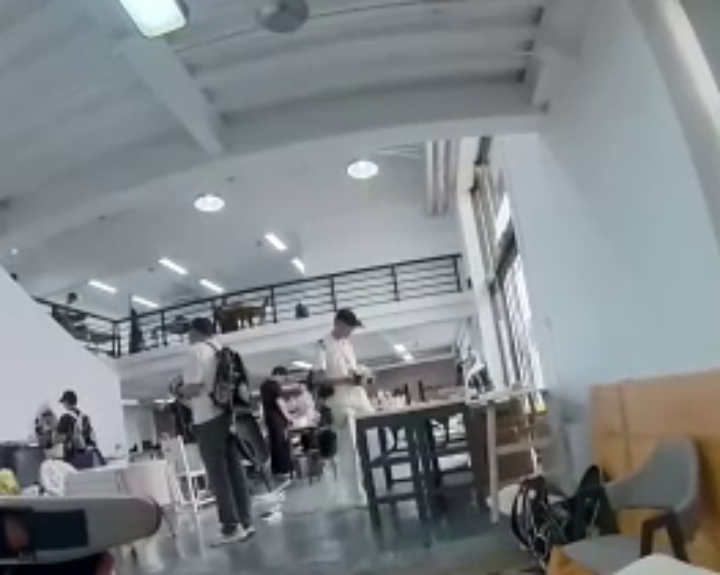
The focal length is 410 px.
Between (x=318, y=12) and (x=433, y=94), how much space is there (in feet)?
2.736

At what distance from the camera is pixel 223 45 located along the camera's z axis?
6.658ft

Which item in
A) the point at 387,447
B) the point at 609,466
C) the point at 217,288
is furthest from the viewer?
the point at 217,288

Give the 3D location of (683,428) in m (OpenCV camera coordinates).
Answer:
(1.090, 0.461, 1.066)

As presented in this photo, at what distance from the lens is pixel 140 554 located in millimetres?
2787

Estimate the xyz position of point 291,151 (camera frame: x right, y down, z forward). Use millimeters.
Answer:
(-418, -797, 2550)

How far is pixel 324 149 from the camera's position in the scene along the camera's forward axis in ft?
8.360

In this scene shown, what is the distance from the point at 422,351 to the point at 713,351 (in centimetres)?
413.8

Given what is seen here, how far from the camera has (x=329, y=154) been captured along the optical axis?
2.617m

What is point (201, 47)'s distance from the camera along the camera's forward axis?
201.8 cm

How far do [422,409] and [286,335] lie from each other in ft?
9.964

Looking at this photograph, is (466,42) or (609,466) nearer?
(609,466)

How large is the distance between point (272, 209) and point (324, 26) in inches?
145.96

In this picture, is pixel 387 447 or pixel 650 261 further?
pixel 387 447

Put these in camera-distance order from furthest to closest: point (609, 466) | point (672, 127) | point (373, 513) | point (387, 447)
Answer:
point (387, 447) > point (373, 513) > point (609, 466) > point (672, 127)

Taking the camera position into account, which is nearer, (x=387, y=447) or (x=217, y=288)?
(x=387, y=447)

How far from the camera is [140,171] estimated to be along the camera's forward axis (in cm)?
261.5

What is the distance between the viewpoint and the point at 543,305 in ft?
9.326

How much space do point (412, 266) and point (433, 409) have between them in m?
2.736

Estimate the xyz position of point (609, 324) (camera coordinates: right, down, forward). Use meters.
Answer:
(1.194, 0.147, 1.756)

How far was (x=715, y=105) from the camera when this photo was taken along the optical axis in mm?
1039

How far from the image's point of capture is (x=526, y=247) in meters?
3.110

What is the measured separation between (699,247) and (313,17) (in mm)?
1931
